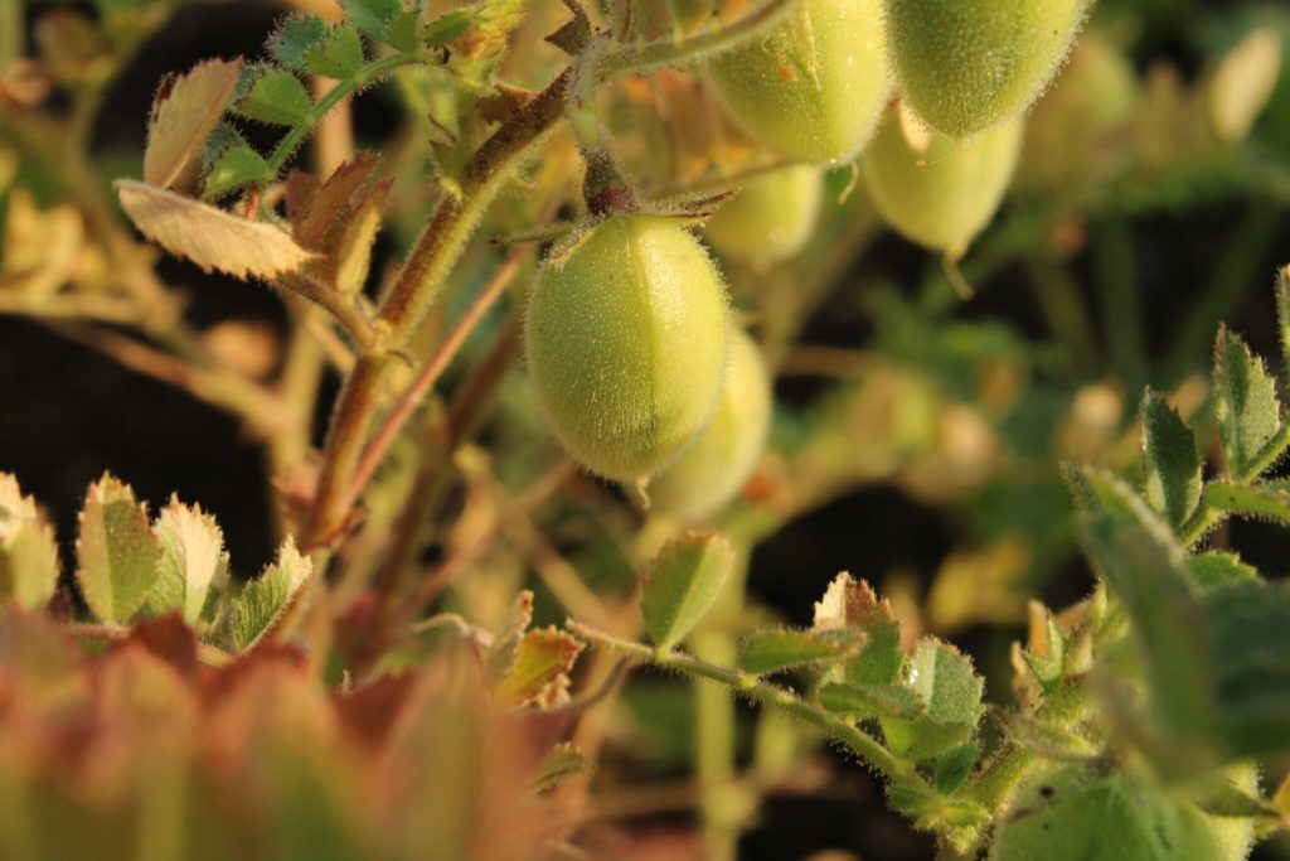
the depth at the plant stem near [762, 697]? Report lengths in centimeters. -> Approximately 17.6 cm
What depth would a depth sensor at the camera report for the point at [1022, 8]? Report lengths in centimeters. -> Approximately 18.2 cm
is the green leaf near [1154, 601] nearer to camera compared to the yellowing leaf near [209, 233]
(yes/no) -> Yes
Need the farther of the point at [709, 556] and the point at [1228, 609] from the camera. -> The point at [709, 556]
